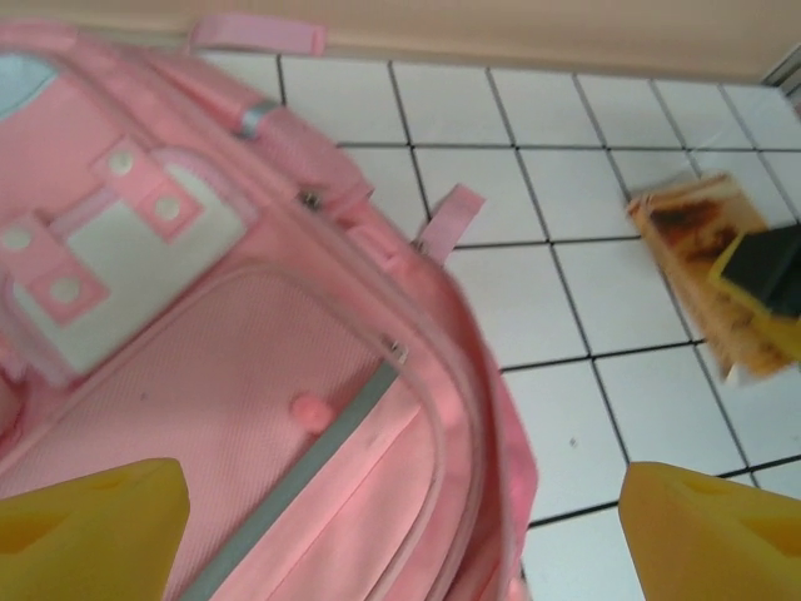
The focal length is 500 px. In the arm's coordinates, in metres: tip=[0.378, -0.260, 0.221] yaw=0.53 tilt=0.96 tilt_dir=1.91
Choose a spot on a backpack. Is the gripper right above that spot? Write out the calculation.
Backpack: at (250, 376)
Spot straight below the gripper: (319, 522)
Gap right in the image: about -0.036 m
Gap up in the image: about 0.059 m
Image right, in the arm's axes = (cos(yaw), sin(yaw)) = (cos(0.53), sin(0.53)) = (0.863, 0.506)
Image up, in the arm's axes = (-sin(yaw), cos(yaw)) = (-0.506, 0.863)
Move = gap right * image right + gap up * image up = -0.036 * (0.863, 0.506) + 0.059 * (-0.506, 0.863) = (-0.061, 0.033) m
Target = tip + move = (0.378, -0.260) + (-0.061, 0.033) = (0.317, -0.227) m
Distance to move = sqrt((-0.061)^2 + 0.033^2) = 0.069 m
Lined up (within 0.02 m)? 0.069 >= 0.02, so no
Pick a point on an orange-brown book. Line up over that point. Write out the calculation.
Orange-brown book: at (701, 251)
Spot straight below the gripper: (319, 522)
Gap right in the image: about 0.311 m
Gap up in the image: about 0.219 m
Image right, in the arm's axes = (cos(yaw), sin(yaw)) = (cos(0.53), sin(0.53)) = (0.863, 0.506)
Image up, in the arm's axes = (-sin(yaw), cos(yaw)) = (-0.506, 0.863)
Move = gap right * image right + gap up * image up = 0.311 * (0.863, 0.506) + 0.219 * (-0.506, 0.863) = (0.158, 0.346) m
Target = tip + move = (0.378, -0.260) + (0.158, 0.346) = (0.536, 0.086) m
Distance to move = sqrt(0.158^2 + 0.346^2) = 0.380 m
Lined up already (within 0.02 m)? 0.380 >= 0.02, so no
